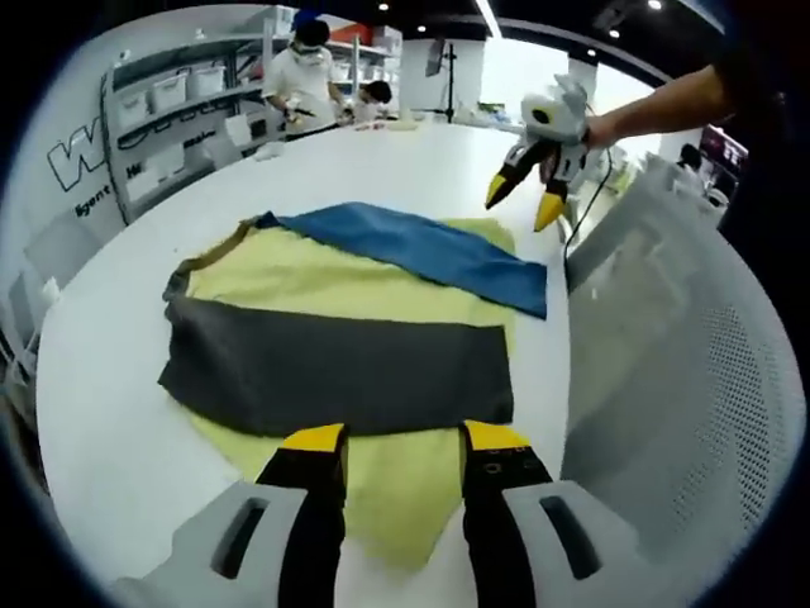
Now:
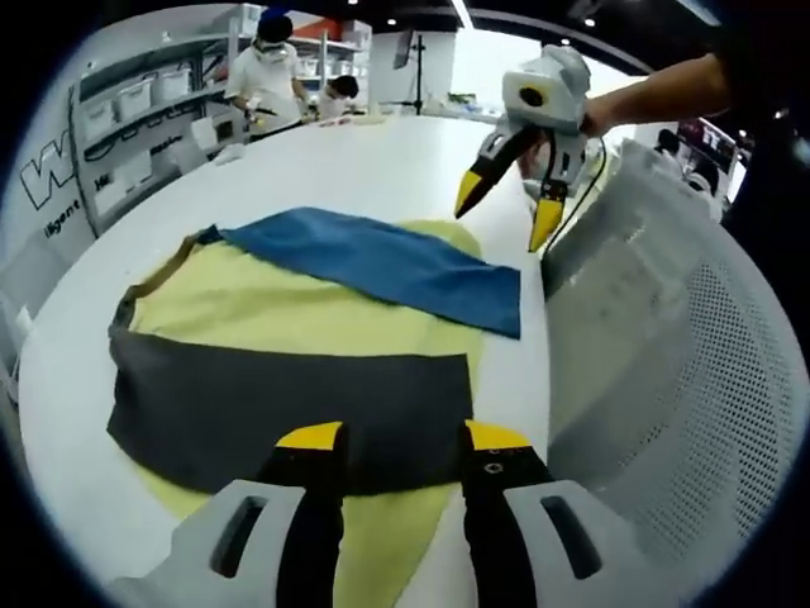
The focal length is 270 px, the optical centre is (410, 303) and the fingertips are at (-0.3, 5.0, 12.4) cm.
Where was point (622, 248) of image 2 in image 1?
[633, 254]
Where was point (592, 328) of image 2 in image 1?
[607, 327]
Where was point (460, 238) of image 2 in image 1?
[497, 237]
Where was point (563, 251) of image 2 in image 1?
[582, 253]
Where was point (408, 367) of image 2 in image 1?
[456, 333]
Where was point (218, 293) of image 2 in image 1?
[282, 268]
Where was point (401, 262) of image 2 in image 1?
[450, 253]
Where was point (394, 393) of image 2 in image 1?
[447, 351]
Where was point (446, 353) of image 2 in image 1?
[488, 324]
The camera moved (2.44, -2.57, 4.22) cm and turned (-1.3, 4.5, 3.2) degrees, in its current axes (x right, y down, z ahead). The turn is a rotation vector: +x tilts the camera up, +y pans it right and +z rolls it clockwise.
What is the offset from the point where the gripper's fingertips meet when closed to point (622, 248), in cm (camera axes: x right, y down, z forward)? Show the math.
Match in image 1: (633, 254)
Lens distortion: too large to triangulate
Estimated depth ≈ 18.5 cm
Right of the camera ≈ 19.2 cm
Down from the camera ≈ -4.9 cm
Offset = (right, down, depth) − fingertips = (19.2, -4.9, 18.5) − (-0.3, 5.0, 12.4) = (19.5, -9.9, 6.1) cm
Would the fingertips close on that exact spot? no
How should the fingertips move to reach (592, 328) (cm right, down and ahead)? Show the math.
Match in image 1: (607, 327)
Lens distortion: too large to triangulate
Estimated depth ≈ 18.8 cm
Right of the camera ≈ 15.3 cm
Down from the camera ≈ 2.1 cm
Offset = (right, down, depth) − fingertips = (15.3, 2.1, 18.8) − (-0.3, 5.0, 12.4) = (15.6, -2.9, 6.4) cm
Would the fingertips close on that exact spot? no
